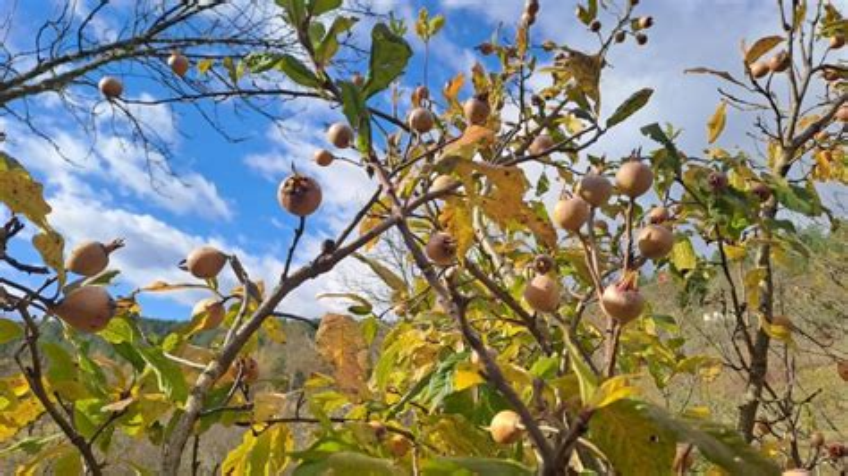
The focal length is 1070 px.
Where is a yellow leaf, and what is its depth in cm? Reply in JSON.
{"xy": [344, 353], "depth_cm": 82.2}
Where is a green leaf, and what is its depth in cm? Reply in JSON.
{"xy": [385, 59], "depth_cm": 81.6}
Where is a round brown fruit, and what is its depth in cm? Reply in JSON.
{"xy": [86, 308], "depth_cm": 71.9}
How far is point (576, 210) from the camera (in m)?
0.81
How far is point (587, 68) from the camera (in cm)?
90.8
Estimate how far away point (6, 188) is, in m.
0.69
